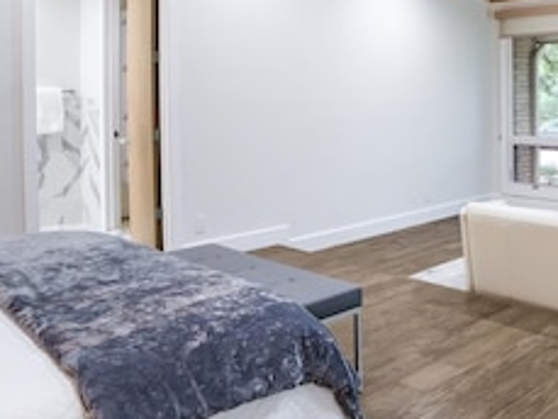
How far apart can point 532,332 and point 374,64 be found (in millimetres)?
3379

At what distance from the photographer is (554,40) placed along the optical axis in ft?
22.4

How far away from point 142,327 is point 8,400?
373 millimetres

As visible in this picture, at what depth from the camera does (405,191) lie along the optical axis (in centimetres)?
655

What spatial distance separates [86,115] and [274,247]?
226 centimetres

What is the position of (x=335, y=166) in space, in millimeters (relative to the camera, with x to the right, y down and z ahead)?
(526, -389, 5938)

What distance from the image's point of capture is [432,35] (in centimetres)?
654

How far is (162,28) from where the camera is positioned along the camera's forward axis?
16.3ft

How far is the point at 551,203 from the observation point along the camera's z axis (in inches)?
274

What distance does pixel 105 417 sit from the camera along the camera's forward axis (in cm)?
188

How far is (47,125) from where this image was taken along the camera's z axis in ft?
18.5

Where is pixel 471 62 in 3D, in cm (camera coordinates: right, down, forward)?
(213, -163, 699)

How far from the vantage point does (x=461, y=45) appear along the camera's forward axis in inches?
270

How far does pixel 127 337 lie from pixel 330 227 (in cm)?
397

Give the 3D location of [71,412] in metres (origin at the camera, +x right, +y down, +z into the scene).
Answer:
(-0.47, 0.48, 1.91)

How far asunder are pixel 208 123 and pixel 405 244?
1967mm

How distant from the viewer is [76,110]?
659 centimetres
